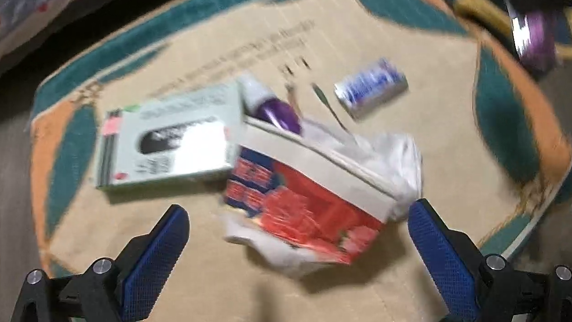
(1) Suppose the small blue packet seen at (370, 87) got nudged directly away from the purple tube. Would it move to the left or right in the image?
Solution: right
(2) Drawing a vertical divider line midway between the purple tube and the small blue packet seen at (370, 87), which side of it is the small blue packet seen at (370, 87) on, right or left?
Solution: right
